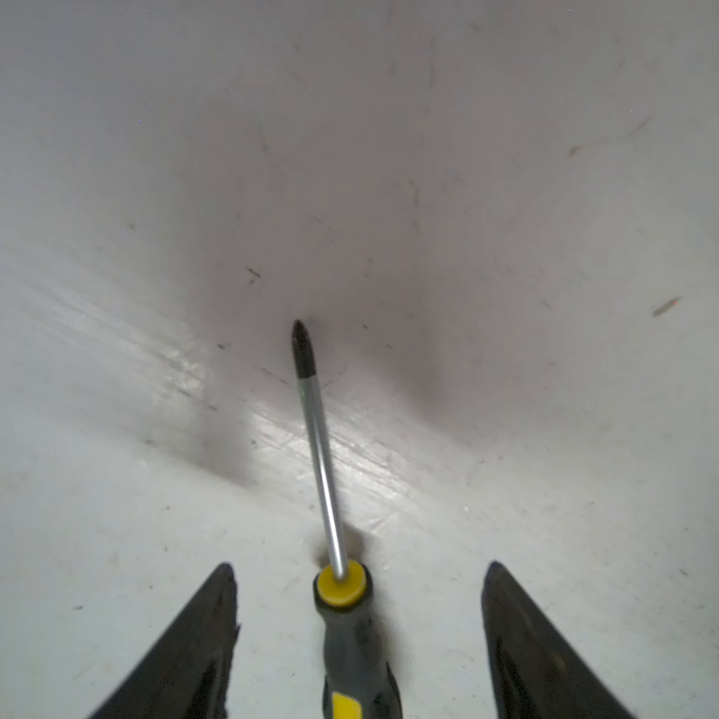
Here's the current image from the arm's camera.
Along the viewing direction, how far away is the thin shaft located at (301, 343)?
Measured from the camera, the thin shaft is 9.7 cm away.
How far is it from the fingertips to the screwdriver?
The screwdriver lies roughly 5.5 cm from the fingertips.
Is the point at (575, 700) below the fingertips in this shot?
Yes.
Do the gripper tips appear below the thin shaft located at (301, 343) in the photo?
Yes.
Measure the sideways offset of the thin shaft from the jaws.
The TCP must translate sideways to align with the thin shaft, by 1.3 cm to the left.
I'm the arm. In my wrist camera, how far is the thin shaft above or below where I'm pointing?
The up/down move of the end effector in its own frame that lines it up with the thin shaft is 4.6 cm up.
